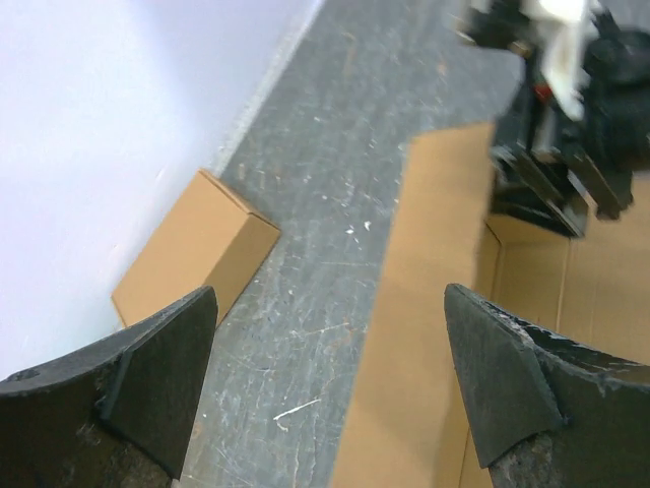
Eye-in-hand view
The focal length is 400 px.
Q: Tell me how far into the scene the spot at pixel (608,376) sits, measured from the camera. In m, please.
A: 0.066
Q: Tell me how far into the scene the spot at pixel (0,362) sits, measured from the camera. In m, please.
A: 0.595
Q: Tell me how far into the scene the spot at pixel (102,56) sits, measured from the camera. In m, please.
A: 0.551
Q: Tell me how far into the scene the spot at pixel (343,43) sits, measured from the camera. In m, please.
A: 0.658
